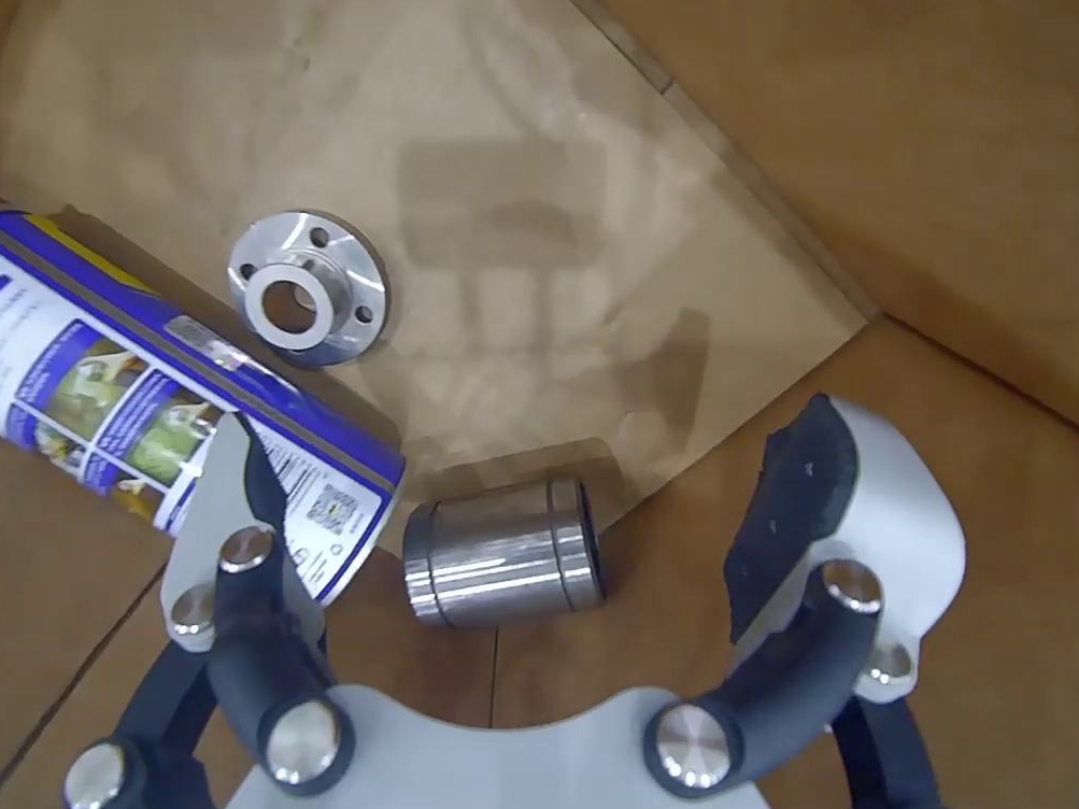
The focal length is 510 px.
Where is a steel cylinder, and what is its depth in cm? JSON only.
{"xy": [499, 553], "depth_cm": 18.3}
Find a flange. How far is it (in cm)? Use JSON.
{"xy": [309, 286], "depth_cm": 16.7}
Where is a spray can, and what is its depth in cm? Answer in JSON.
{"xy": [122, 402], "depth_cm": 14.4}
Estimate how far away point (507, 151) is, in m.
0.164
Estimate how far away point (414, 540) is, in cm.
19.5
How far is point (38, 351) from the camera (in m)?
0.137
